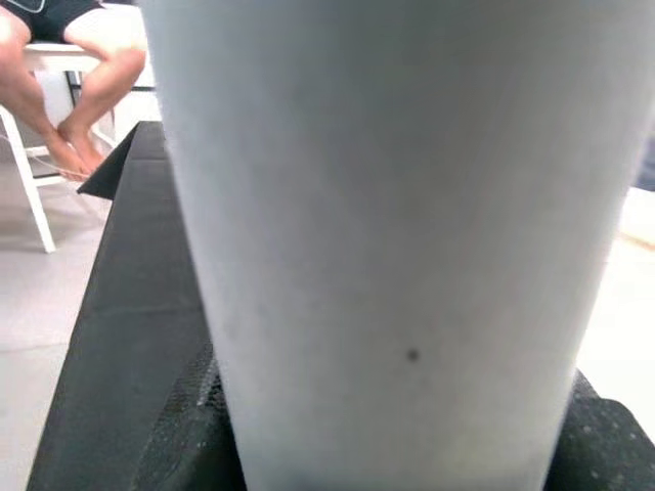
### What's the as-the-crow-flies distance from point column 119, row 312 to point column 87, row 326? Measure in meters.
about 0.022 m

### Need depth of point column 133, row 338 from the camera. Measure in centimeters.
about 28.0 cm

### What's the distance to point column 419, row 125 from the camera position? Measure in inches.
about 1.7 in

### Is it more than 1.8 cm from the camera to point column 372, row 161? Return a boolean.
true

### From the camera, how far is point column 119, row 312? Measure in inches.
about 11.8 in

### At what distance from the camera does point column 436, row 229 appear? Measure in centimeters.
about 4.6 cm

